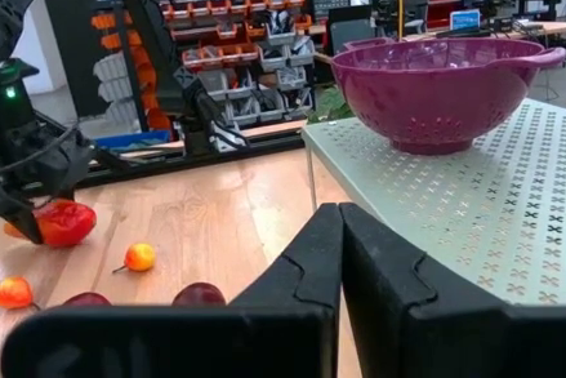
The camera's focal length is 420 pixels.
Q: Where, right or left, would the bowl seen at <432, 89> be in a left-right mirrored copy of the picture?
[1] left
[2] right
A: [1]
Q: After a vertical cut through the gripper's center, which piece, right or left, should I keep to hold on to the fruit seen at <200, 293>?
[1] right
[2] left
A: [2]
